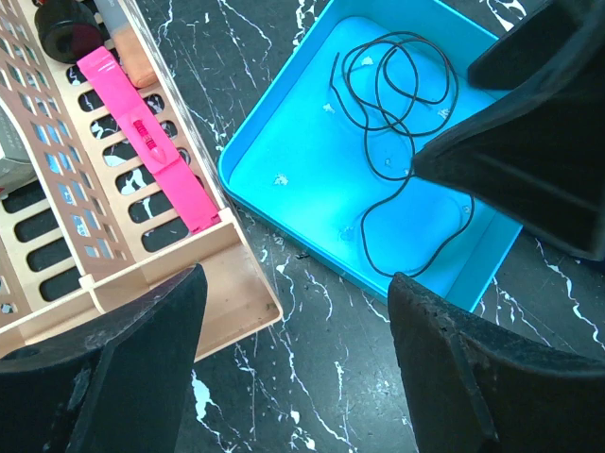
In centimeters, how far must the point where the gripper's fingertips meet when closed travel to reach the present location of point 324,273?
15.6

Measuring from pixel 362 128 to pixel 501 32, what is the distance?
0.471ft

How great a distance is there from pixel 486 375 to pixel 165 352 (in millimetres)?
77

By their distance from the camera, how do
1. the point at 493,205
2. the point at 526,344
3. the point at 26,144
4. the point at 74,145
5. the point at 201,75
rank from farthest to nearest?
the point at 201,75 → the point at 74,145 → the point at 26,144 → the point at 493,205 → the point at 526,344

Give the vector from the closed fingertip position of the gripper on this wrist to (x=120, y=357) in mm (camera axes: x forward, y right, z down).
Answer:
(-68, -33, 7)

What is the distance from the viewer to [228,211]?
0.216m

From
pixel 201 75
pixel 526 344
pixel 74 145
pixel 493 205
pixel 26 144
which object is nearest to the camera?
pixel 526 344

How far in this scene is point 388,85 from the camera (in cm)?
32.0

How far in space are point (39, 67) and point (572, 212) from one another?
1.109 ft

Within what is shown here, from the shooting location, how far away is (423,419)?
10.7 centimetres

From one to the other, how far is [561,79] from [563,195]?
0.137 ft

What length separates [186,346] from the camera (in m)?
0.127

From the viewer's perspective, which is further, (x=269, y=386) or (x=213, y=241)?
(x=269, y=386)

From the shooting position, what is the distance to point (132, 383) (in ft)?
0.286

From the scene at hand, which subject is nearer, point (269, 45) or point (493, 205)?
point (493, 205)

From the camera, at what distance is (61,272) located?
29.1 centimetres

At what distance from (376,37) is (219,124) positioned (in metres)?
0.142

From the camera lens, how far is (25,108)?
24.2 cm

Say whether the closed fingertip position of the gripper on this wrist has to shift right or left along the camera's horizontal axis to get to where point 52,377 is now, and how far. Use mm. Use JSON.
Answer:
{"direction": "left", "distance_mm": 34}

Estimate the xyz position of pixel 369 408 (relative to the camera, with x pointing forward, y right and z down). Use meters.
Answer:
(0.292, 0.048, 0.131)

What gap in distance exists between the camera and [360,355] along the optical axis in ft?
0.973

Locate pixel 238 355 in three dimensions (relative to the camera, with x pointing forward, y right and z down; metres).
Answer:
(0.293, -0.046, 0.093)

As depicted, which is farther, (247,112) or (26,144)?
(247,112)

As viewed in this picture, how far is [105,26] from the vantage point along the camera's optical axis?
1.029 ft

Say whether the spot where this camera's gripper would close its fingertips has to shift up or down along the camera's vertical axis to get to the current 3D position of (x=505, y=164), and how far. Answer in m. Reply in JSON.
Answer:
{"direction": "up", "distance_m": 0.041}

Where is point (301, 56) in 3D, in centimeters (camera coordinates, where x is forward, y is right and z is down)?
(27.7, -0.1, -11.6)

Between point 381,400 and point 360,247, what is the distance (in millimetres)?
111
